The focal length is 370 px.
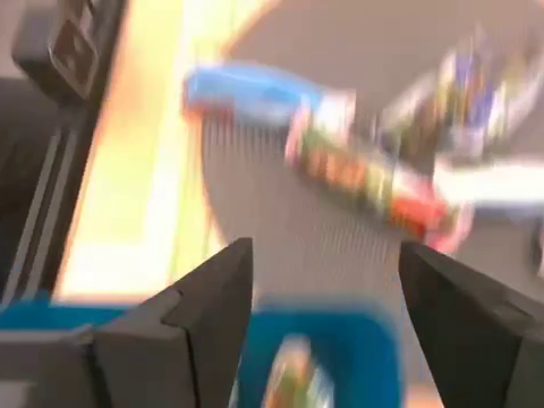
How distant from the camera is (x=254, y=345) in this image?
227 millimetres

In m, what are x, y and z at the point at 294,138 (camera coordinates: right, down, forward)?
(0.016, -0.046, 0.256)

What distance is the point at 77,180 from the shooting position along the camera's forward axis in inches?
10.69

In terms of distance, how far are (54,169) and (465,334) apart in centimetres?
27.9

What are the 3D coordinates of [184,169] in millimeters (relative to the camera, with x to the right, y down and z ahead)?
(-64, -25, 272)

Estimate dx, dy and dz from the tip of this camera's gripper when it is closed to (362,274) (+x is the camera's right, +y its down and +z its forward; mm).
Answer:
(43, 29, 131)

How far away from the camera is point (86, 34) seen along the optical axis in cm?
30.1

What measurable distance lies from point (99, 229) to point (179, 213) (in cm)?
5.5

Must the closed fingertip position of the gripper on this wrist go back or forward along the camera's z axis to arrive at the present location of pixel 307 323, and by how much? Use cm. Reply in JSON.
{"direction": "forward", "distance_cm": 11.7}

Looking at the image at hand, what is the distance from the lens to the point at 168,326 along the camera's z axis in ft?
0.20

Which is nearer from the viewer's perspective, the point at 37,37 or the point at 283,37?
the point at 37,37

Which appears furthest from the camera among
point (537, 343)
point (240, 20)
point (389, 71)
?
point (240, 20)

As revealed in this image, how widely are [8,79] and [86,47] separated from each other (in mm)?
356

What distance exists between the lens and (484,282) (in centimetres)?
7.6

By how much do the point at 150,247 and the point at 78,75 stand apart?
134 millimetres

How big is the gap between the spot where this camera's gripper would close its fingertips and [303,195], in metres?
0.15

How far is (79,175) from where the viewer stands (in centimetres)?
27.4

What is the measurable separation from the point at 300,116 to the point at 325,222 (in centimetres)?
7.6

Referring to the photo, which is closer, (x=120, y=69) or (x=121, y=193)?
(x=121, y=193)

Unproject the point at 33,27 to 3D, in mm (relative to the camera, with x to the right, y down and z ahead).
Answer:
(-156, -116, 247)

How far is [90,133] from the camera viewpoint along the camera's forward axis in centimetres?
28.4

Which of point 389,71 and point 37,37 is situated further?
point 389,71

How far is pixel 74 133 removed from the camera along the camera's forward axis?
0.28 m

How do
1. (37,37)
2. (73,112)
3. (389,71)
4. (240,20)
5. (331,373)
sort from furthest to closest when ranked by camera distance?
1. (240,20)
2. (389,71)
3. (73,112)
4. (37,37)
5. (331,373)

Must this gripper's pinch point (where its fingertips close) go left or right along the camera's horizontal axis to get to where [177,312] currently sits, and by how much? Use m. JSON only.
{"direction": "left", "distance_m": 0.033}

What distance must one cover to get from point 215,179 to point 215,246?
1.93 inches

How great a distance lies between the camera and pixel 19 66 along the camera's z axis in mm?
242
